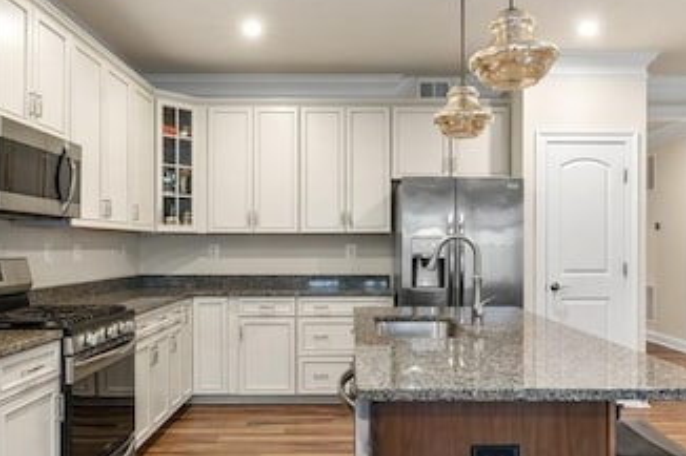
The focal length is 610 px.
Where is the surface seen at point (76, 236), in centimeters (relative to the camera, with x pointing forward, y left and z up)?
(409, 175, -6)

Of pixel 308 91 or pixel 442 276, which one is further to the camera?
pixel 308 91

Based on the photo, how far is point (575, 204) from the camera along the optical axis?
181 inches

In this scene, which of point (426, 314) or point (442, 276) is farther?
point (442, 276)

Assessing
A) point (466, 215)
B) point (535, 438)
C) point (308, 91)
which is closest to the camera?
point (535, 438)

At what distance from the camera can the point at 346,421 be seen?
170 inches

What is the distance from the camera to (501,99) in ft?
16.4

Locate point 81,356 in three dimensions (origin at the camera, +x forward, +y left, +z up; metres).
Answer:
(2.66, 1.12, -0.56)

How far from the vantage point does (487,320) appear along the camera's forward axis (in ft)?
9.23

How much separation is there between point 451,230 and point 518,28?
7.85ft

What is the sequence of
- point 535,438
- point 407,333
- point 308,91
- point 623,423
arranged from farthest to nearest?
point 308,91 → point 407,333 → point 623,423 → point 535,438

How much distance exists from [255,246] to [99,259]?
4.25 ft

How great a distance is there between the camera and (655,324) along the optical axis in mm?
7612

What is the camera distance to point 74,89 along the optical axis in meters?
3.42

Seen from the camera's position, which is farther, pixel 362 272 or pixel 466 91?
pixel 362 272

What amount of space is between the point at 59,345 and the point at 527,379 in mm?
1975

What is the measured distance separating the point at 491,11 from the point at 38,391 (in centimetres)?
320

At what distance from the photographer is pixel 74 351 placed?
261 cm

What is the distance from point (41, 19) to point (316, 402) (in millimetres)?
3201

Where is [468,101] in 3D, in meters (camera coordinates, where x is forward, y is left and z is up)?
(3.08, -0.63, 0.63)

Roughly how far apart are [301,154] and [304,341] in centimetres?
149

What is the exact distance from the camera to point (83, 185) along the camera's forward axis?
3486 mm

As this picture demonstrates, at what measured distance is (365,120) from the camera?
4938mm
